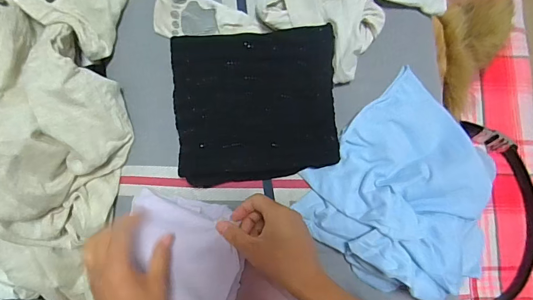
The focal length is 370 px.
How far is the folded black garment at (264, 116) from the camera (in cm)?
43.9
